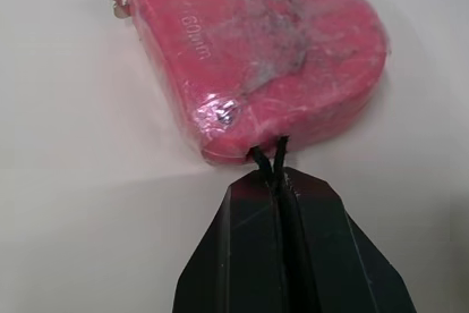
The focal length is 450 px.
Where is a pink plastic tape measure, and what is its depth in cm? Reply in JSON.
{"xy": [261, 49], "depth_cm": 10.0}
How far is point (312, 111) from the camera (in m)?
0.095
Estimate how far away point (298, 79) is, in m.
0.097
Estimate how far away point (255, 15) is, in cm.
10.5
